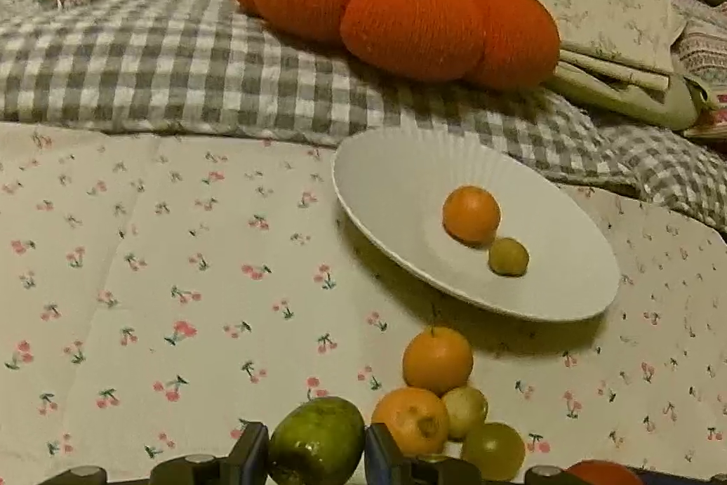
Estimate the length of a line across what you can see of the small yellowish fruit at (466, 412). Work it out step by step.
Real size ≈ 2.2 cm
Edge pixels: (461, 386), (470, 430)
Size in the image = √((470 − 461)² + (430 − 386)²) = 45 px
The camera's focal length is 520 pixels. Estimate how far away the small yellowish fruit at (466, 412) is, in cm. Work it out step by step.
Depth = focal length × real size ÷ size in the image = 520 × 2.2 ÷ 45 = 25.4 cm
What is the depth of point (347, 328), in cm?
28.9
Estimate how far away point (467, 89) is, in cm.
47.8
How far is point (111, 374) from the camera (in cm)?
24.3
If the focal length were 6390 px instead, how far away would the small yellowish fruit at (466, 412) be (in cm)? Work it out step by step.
Depth = focal length × real size ÷ size in the image = 6390 × 2.2 ÷ 45 = 312.4 cm
